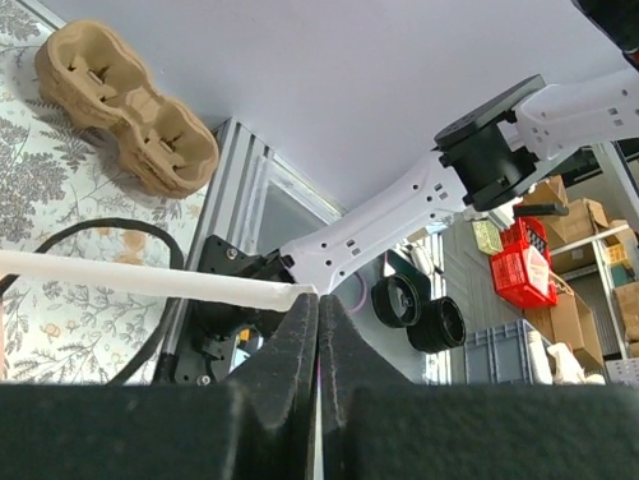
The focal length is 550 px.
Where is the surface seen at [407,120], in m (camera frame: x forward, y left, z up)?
(0.809, -0.131, 0.177)

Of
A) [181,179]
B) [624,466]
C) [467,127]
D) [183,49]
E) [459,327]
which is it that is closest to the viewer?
[624,466]

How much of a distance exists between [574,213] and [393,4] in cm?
390.4

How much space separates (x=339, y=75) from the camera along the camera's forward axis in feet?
2.474

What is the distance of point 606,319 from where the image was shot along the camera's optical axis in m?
3.664

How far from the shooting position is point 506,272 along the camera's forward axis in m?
3.468

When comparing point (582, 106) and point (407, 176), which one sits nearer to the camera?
point (582, 106)

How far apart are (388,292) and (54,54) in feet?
1.952

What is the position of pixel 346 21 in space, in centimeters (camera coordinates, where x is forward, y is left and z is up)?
(68.6, -3.4, 27.7)

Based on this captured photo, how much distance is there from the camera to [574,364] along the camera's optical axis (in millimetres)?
3028

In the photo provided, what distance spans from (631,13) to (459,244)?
10.332 feet

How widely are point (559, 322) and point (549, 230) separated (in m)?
0.887

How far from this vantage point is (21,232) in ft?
1.724

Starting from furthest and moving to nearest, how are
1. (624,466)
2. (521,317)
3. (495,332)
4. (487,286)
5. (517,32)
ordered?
1. (521,317)
2. (487,286)
3. (495,332)
4. (517,32)
5. (624,466)

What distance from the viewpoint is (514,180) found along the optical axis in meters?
0.550

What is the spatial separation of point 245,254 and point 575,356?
10.647 ft

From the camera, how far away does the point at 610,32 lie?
27.0 cm

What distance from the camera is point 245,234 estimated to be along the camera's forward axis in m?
0.761

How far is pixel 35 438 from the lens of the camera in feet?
0.107

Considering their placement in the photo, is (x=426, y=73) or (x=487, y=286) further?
(x=487, y=286)

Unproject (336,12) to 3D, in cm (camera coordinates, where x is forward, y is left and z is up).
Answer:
(67.7, -2.1, 28.4)

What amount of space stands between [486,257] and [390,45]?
307.6cm

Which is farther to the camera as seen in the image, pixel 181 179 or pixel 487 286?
pixel 487 286
